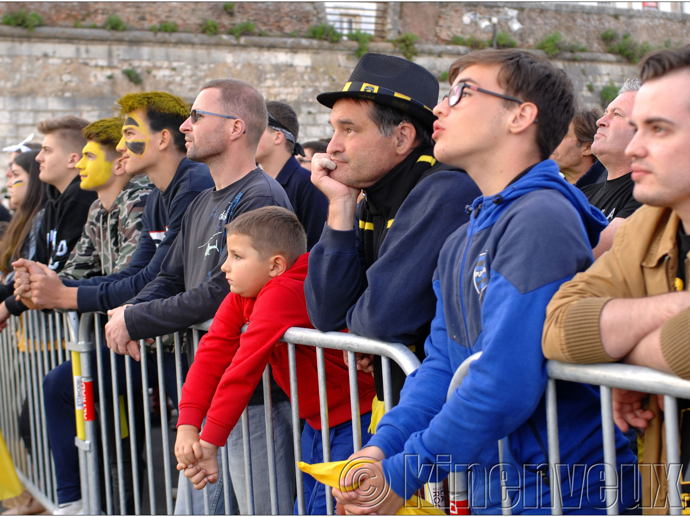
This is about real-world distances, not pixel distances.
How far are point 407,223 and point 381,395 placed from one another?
1.90 feet

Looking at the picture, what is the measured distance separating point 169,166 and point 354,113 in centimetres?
196

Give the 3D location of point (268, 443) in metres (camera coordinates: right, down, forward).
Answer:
(-0.29, 0.71, 2.58)

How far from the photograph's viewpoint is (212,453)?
2530mm

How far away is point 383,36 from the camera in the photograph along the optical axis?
1960 cm

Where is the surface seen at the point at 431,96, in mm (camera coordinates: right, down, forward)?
(318, -597, 2460)

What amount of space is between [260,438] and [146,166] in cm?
198

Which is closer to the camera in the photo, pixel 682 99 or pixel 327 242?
pixel 682 99

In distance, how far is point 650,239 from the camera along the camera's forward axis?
151 cm

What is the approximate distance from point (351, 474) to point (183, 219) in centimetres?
212

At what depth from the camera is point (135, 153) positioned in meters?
3.99

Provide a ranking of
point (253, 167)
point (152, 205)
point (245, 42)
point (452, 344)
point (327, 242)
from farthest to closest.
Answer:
1. point (245, 42)
2. point (152, 205)
3. point (253, 167)
4. point (327, 242)
5. point (452, 344)

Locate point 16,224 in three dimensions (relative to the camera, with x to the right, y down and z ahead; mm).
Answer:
(-2574, -267, 5302)

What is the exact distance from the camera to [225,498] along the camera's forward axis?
2.74m

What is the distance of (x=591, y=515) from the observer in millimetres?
1619

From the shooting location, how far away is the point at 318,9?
18850 millimetres

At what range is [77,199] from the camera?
480 cm

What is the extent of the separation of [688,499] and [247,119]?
270 cm

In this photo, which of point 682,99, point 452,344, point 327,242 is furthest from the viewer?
point 327,242

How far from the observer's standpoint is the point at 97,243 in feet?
14.3

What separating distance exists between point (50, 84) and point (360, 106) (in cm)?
1530

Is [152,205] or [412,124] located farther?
[152,205]

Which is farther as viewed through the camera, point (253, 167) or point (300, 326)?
point (253, 167)
